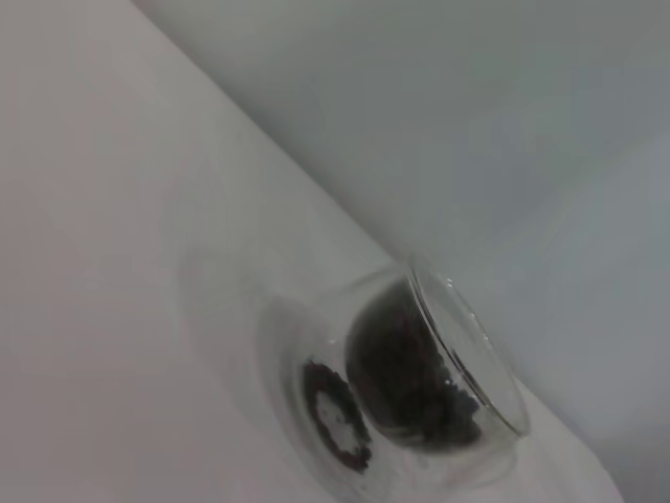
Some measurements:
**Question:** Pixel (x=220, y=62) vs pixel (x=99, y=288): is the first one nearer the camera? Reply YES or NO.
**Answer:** NO.

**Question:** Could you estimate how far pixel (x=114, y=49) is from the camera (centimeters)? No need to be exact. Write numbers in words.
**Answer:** Thirty-three centimetres.

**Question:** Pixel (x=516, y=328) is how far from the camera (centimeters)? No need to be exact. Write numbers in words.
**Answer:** Seventy centimetres.

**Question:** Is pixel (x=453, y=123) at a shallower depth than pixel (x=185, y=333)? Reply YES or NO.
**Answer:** NO.

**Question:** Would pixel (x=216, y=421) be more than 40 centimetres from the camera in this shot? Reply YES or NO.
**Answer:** NO.

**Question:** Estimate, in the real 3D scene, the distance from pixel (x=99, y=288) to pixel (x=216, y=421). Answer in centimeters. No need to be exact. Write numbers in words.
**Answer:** Six centimetres.

